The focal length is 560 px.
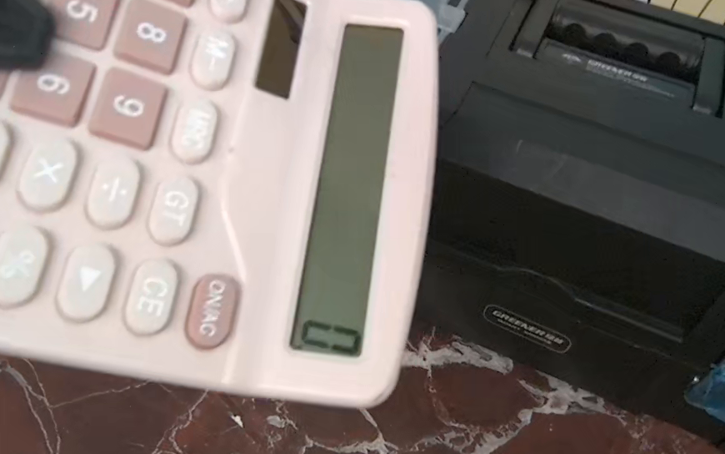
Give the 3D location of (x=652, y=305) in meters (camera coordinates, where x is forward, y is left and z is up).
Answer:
(0.299, -0.161, -0.041)

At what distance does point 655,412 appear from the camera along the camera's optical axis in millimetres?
374

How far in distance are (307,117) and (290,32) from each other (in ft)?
0.084

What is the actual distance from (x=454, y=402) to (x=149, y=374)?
0.977 ft

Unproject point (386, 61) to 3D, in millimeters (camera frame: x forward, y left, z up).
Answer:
(172, -8, 45)

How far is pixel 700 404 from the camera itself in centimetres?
31.5

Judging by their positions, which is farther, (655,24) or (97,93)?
(655,24)

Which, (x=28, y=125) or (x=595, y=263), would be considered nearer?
(x=28, y=125)

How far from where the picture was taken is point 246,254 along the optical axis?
5.79 inches

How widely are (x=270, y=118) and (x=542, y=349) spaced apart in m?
0.283

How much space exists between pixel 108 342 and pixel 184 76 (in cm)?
6.8

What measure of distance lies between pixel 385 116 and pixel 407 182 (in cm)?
2.1

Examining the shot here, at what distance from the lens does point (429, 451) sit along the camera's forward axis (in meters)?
0.372

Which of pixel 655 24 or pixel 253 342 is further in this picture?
pixel 655 24

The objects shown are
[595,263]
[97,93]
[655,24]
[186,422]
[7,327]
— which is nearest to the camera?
[7,327]

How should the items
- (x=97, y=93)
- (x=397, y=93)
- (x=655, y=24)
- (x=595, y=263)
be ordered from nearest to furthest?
(x=97, y=93)
(x=397, y=93)
(x=595, y=263)
(x=655, y=24)

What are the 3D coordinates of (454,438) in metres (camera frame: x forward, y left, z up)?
(0.377, -0.064, -0.137)

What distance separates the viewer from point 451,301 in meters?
0.386

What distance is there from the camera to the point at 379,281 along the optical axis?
5.72 inches

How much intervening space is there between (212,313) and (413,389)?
28.7 centimetres

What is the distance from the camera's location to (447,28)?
35.0cm

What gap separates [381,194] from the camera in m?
0.155

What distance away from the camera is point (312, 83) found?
170 millimetres
